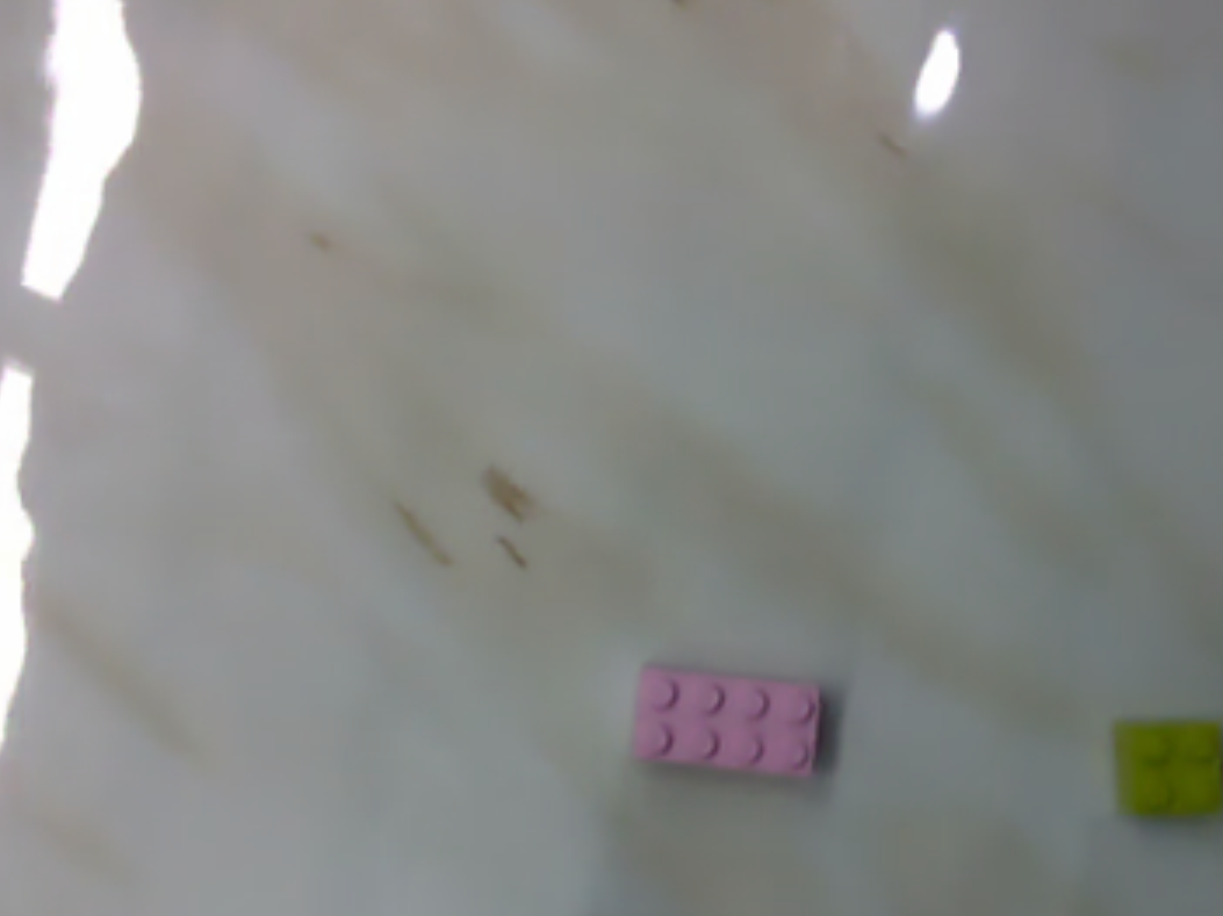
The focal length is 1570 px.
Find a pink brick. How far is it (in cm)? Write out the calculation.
Pixel: (719, 722)
Opposite edges: (639, 711), (816, 732)
Size in the image = sqrt((816 - 639)^2 + (732 - 711)^2) = 178 px
True size ≈ 3.1 cm
Distance = focal length * true size / size in the image = 1570 * 3.1 / 178 = 27.3 cm
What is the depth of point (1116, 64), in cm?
28.8
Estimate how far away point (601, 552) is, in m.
0.284
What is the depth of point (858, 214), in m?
0.286
